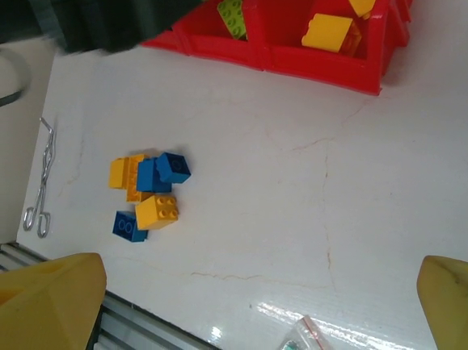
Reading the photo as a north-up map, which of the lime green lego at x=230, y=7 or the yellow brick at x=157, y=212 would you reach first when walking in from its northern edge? the lime green lego
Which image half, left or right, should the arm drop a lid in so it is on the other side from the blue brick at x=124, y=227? right
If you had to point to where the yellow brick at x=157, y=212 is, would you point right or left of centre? left
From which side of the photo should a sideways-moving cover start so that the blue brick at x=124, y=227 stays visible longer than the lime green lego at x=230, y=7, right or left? right
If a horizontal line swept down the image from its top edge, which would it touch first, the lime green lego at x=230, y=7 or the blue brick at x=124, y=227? the lime green lego
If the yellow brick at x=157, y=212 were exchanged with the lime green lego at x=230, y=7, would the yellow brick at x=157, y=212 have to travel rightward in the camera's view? yes
